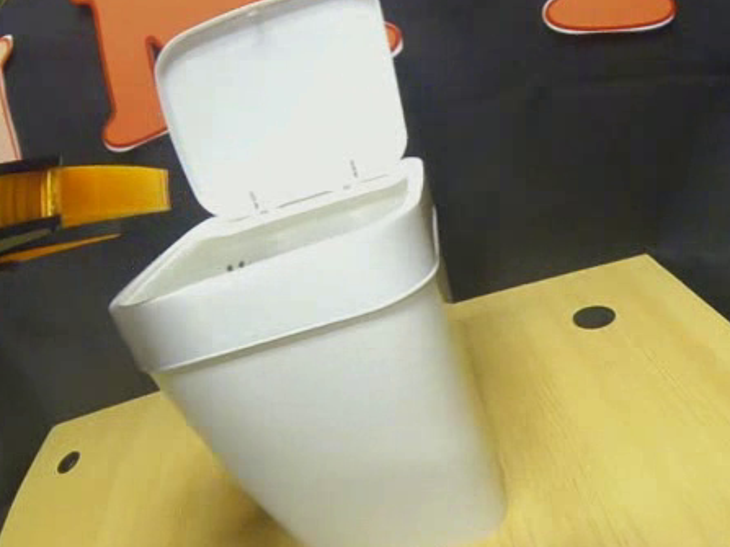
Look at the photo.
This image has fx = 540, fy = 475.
the point at [262, 412] camera depth - 30 cm
the point at [654, 36] depth (from camera) - 47 cm
the point at [681, 15] distance from viewpoint - 45 cm
depth reading for the point at [191, 534] - 46 cm
the point at [343, 111] distance from lens - 40 cm
the point at [234, 502] distance from viewpoint - 49 cm
lens-to-point at [603, 69] distance - 50 cm
